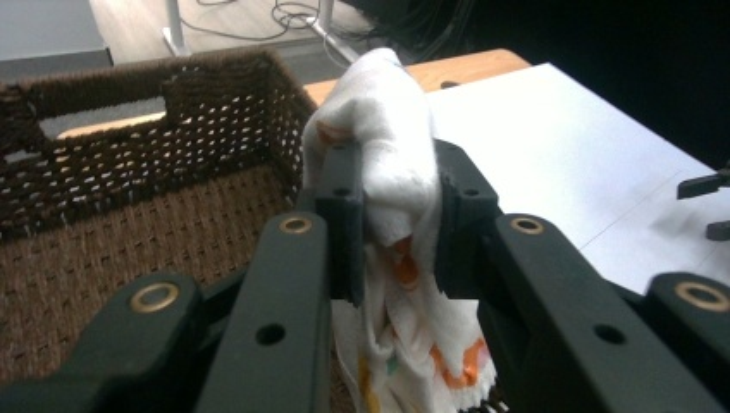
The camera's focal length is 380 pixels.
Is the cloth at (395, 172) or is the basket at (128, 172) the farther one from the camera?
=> It would be the basket.
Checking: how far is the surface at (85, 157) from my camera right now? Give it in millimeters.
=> Roughly 292 mm.
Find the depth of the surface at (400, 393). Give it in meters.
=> Depth: 0.110 m.
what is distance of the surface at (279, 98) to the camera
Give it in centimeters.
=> Depth: 32.3 cm.
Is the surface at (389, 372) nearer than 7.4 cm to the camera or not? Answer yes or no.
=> No.
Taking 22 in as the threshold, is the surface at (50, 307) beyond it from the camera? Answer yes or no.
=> No.
